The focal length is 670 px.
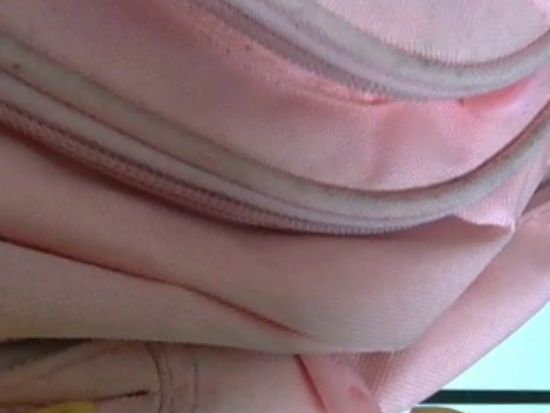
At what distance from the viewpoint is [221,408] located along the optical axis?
0.378 feet

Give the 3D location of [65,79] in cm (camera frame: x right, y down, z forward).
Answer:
(-2.7, -1.6, 8.4)

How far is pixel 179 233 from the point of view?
10.1 cm

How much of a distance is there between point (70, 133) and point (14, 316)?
1.07 inches

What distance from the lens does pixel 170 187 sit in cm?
9.8

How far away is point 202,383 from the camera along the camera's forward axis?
11.3 cm

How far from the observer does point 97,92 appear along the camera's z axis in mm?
87

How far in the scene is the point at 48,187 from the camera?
0.301ft

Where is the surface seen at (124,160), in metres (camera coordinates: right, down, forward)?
(-0.021, -0.006, 0.093)

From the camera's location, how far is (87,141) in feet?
0.295

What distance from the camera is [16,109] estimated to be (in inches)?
3.33

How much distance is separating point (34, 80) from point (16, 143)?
0.038 feet

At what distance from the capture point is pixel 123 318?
0.100m

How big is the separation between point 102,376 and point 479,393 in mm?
121

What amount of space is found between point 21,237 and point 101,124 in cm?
2.0

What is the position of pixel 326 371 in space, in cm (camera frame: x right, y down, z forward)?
(0.9, 3.0, 12.4)

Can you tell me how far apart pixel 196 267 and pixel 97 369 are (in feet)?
0.073
